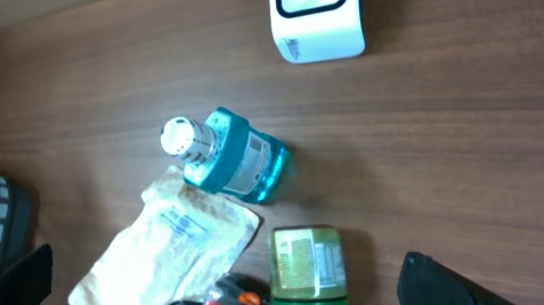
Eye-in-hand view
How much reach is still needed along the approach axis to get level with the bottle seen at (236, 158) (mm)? About 207 mm.
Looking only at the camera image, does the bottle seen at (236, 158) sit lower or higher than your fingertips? The bottle seen at (236, 158) is higher in the camera image.
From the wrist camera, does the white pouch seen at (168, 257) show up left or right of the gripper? Easy: left.
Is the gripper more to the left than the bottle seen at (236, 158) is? yes
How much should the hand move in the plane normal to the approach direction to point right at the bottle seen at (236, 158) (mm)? Move 12 mm right and 80 mm down.
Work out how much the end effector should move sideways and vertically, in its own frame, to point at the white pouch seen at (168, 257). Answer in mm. Go 62 mm left and 232 mm down.
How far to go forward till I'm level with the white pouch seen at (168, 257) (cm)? Around 25 cm forward.
